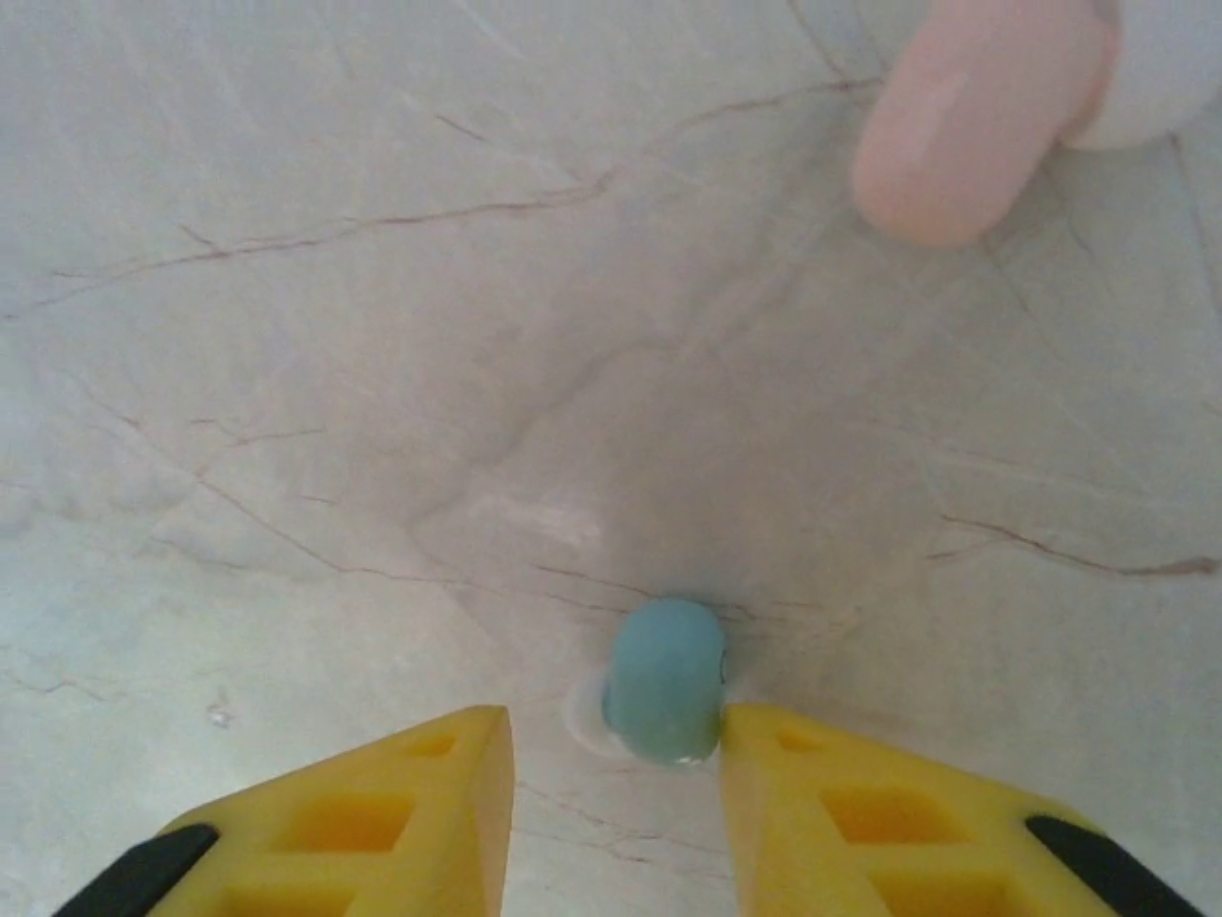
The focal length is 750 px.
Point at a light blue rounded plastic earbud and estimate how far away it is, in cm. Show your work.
Pixel: (665, 679)
Endpoints: (663, 598), (663, 763)
Span in the image = 763 − 598 = 165 px
True span ≈ 2.0 cm
Depth = focal length × true span / span in the image = 750 × 2.0 / 165 = 9.1 cm
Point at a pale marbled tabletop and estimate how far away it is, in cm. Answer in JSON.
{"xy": [287, 383], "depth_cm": 11.1}
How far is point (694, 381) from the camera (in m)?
0.087
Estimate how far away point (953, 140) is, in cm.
6.0
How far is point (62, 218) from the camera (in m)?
0.117
